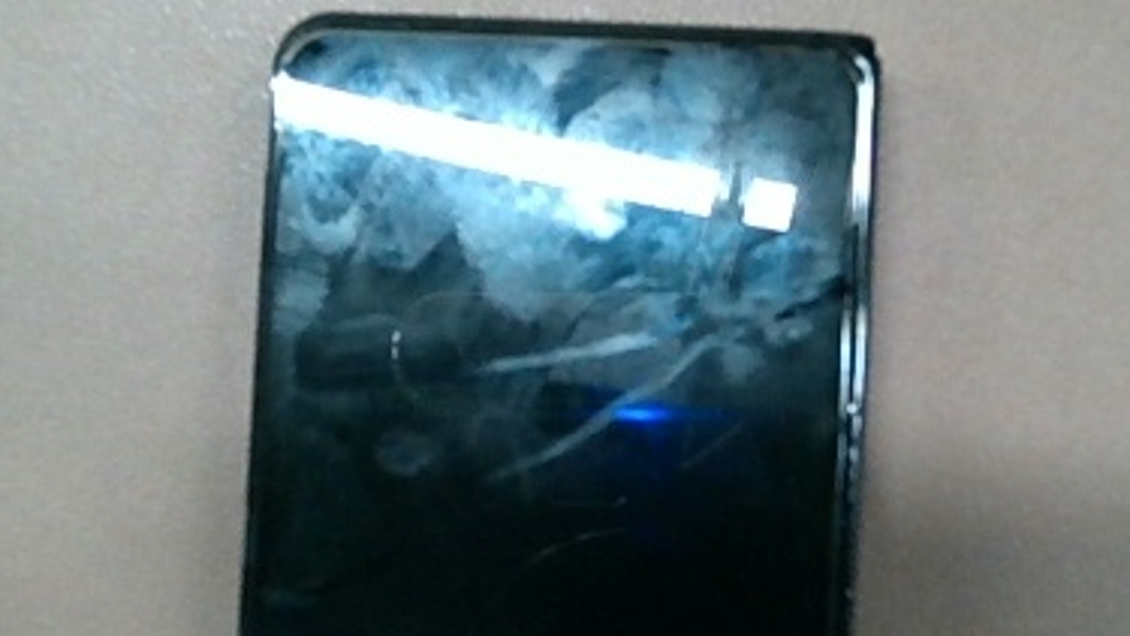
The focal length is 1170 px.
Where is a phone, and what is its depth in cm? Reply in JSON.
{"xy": [558, 465], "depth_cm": 13.4}
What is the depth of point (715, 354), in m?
0.133
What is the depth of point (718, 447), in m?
0.133
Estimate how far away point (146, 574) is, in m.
0.150
